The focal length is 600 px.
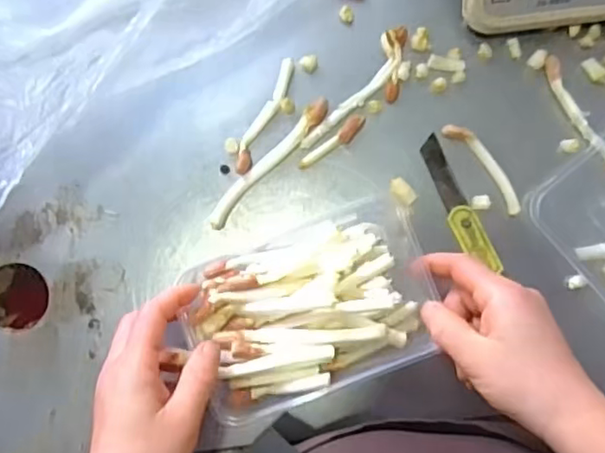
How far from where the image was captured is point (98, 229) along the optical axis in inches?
17.74

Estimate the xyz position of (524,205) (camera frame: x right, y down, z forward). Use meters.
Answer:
(0.161, -0.015, 0.439)

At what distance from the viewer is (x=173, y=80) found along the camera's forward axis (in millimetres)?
455

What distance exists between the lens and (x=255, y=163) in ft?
1.453

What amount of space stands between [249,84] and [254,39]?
0.037 metres

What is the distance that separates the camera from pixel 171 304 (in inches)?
14.74

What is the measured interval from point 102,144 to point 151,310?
15.9cm

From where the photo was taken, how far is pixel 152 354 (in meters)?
0.355

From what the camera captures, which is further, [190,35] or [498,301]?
[190,35]

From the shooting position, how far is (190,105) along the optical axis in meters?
0.453

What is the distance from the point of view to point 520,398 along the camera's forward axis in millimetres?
330

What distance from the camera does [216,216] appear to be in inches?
17.00

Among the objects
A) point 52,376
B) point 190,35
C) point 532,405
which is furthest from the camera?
point 52,376

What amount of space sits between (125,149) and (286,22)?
0.157 meters

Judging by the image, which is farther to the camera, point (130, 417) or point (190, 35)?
point (190, 35)

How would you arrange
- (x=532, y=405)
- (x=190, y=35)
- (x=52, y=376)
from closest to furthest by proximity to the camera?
(x=532, y=405)
(x=190, y=35)
(x=52, y=376)

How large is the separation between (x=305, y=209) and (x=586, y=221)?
200mm

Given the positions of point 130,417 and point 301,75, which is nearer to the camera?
point 130,417

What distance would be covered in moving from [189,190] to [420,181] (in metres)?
0.174

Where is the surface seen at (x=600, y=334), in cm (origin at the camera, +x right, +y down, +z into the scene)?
(21.0, 7.6, 42.7)

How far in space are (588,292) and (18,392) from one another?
42.1 cm

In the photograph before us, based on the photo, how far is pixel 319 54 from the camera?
0.459 meters

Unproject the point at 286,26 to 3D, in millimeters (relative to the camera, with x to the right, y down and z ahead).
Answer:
(-12, -153, 460)
